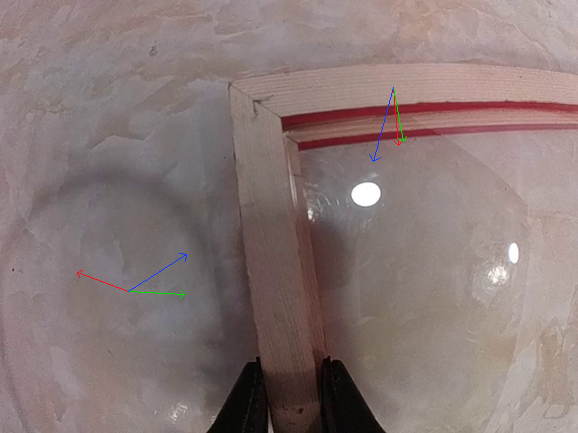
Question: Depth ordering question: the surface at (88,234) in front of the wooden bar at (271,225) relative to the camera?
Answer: No.

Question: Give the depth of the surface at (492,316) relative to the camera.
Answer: The depth is 102mm.

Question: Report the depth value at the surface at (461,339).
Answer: Maybe 102mm.

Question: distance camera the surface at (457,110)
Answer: It's roughly 102mm from the lens.

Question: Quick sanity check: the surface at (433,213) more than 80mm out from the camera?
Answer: Yes.

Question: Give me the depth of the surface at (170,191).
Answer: Somewhere near 110mm.

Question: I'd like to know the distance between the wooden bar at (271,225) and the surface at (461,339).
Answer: Roughly 83mm in a straight line.

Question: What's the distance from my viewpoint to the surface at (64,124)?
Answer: Its depth is about 114mm.

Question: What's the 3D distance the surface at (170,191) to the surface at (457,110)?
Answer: 109mm or so.

